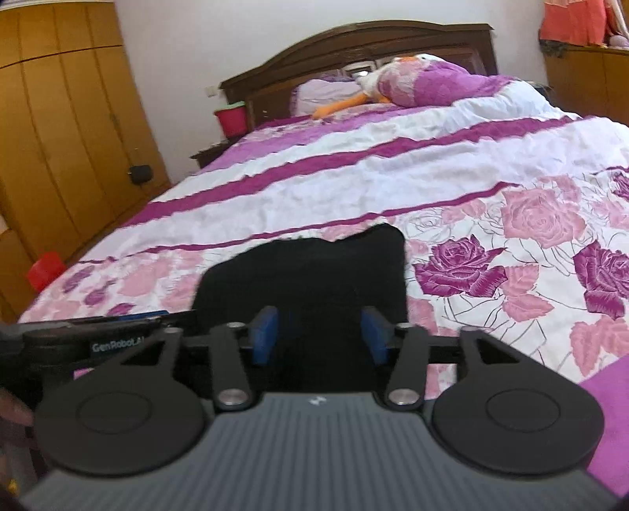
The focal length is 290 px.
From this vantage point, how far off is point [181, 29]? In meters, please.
1.837 m
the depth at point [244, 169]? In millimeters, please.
909 mm
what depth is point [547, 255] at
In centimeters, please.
21.6 cm
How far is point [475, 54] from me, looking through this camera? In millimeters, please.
1542 mm
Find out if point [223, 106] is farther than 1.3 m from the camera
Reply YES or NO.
YES
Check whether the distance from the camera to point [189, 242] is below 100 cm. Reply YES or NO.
YES
